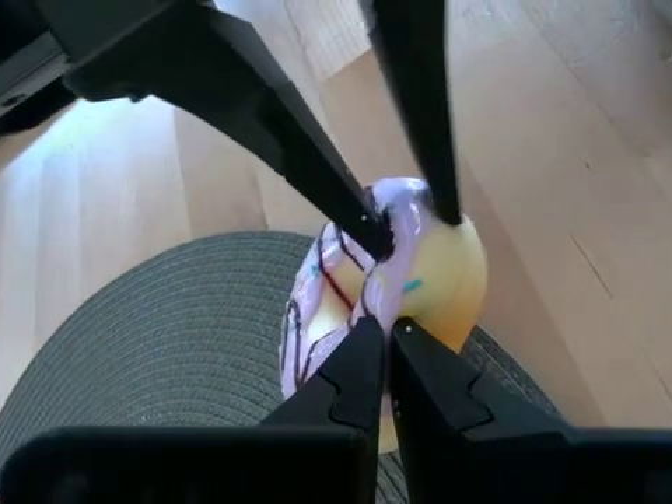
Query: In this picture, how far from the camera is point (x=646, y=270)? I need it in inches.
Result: It's roughly 5.5in from the lens.
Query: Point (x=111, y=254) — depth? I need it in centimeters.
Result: 28.9cm, roughly.
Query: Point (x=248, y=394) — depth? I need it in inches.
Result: About 7.9in.
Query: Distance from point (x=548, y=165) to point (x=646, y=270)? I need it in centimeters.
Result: That's roughly 4.9cm.
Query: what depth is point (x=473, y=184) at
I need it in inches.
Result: About 6.9in.
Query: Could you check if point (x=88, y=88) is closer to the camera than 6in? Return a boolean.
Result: true
